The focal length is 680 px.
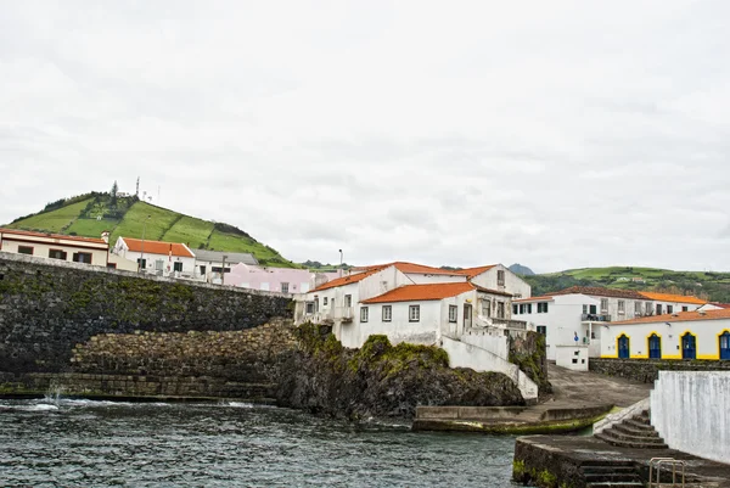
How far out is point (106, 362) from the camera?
5056 centimetres

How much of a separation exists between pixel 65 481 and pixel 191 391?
30049mm

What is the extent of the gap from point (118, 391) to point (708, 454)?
41.2 m

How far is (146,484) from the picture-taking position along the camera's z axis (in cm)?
2283

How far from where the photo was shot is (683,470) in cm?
1741

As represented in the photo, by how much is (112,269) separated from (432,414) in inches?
1173

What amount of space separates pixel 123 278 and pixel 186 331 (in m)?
6.51

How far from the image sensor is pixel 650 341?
5553 centimetres

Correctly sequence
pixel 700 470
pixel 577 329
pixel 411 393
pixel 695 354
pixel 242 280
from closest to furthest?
pixel 700 470, pixel 411 393, pixel 695 354, pixel 577 329, pixel 242 280

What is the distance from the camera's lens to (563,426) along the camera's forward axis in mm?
36906

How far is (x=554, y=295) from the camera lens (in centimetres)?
6825

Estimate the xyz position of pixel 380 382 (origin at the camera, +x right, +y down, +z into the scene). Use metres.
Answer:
(0.96, 8.75, 43.16)

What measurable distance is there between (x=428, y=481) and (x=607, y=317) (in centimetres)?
4861

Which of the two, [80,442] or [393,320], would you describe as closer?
[80,442]

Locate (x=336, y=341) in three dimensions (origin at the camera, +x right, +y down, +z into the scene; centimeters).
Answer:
(-218, 741, 5209)

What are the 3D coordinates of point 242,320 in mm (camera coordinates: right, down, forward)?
(-10315, 6466, 57719)

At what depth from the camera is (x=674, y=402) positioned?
22.4m

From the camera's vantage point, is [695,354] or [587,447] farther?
[695,354]

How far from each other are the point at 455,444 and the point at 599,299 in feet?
134

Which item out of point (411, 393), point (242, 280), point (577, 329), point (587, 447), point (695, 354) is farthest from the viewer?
point (242, 280)

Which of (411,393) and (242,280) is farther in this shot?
(242,280)

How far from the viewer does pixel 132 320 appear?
174 ft

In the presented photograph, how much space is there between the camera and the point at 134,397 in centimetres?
5000
